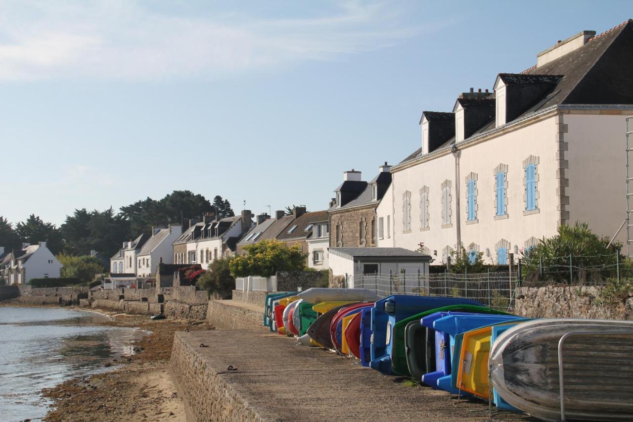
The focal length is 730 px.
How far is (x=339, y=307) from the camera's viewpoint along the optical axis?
13391mm

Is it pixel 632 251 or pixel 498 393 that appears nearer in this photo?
pixel 498 393

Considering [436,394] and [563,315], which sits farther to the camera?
[563,315]

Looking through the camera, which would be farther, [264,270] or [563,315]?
[264,270]

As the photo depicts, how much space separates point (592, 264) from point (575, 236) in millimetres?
1450

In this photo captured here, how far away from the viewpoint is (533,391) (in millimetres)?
6426

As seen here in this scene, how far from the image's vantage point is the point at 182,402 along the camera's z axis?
51.5 ft

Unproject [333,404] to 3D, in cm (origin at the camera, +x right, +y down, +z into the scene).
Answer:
(19, 215, 812)

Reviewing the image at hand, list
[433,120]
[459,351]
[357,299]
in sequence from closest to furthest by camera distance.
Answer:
1. [459,351]
2. [357,299]
3. [433,120]

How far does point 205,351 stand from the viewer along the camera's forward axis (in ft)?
46.8

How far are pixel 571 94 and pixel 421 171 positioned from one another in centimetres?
917

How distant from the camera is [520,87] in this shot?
69.4 ft

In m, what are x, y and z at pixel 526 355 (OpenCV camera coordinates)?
(1.84, 1.26, 6.38)

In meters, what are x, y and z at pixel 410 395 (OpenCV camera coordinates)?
(1.10, 2.15, 8.55)

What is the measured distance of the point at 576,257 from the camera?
1430 cm

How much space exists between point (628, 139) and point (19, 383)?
17.9m

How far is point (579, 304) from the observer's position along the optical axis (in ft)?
38.3

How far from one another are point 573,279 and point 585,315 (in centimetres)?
276

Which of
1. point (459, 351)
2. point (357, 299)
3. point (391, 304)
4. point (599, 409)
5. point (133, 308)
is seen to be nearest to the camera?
point (599, 409)

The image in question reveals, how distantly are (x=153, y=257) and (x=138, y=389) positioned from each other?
61.2 metres

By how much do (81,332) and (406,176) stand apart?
22.3 meters

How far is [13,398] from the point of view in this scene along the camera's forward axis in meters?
18.2

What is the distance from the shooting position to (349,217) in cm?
4022
